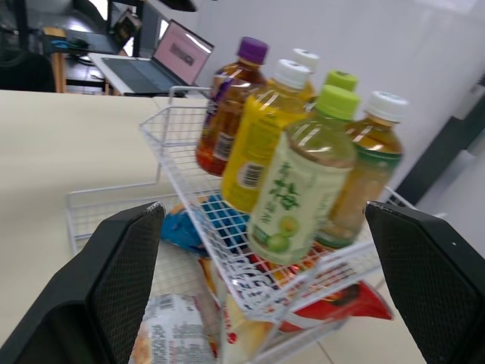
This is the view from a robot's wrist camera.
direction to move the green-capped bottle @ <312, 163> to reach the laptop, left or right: left
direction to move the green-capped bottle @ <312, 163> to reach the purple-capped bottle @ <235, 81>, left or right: left
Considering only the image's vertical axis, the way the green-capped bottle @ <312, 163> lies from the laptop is down.
